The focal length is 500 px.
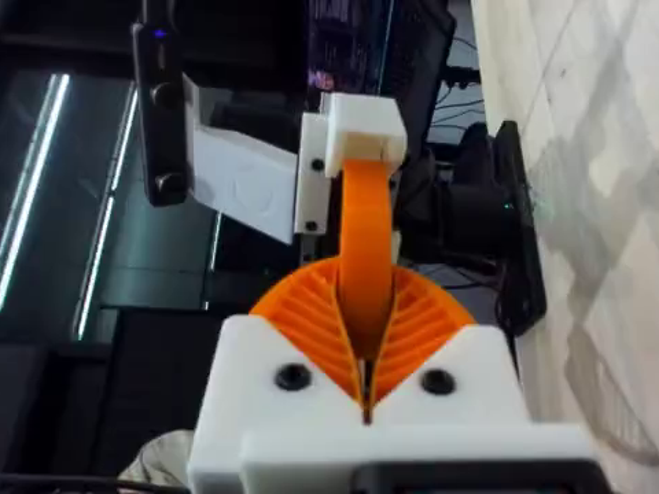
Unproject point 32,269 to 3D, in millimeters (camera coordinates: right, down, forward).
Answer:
(-1595, 121, 2783)

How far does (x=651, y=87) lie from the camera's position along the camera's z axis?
10.75 inches

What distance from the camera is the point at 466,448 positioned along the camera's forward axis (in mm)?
107

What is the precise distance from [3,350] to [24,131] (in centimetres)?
147.3

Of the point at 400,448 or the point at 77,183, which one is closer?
the point at 400,448

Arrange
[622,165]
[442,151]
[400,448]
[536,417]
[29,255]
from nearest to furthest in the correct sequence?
[400,448]
[622,165]
[536,417]
[442,151]
[29,255]

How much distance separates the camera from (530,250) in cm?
40.6

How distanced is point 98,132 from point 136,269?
2.969 ft

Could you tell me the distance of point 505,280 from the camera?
1.464 ft

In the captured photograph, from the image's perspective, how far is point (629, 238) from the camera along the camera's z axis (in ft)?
0.934

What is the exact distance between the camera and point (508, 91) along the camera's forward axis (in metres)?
0.500

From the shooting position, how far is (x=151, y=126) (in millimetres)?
338

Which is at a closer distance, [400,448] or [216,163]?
[400,448]

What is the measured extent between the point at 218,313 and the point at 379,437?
1.932 meters

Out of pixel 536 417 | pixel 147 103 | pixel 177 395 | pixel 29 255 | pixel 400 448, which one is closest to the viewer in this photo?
pixel 400 448

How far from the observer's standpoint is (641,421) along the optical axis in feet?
0.863

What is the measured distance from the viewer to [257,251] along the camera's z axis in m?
3.033

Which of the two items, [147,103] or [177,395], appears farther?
[177,395]

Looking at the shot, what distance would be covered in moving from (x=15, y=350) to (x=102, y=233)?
903mm

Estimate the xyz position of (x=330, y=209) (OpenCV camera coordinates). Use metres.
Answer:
(0.001, -0.022, 0.297)

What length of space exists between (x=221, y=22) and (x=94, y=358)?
6.898 ft

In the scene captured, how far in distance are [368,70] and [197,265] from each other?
2.067 m

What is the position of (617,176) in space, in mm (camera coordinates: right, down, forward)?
(178, -44, 302)
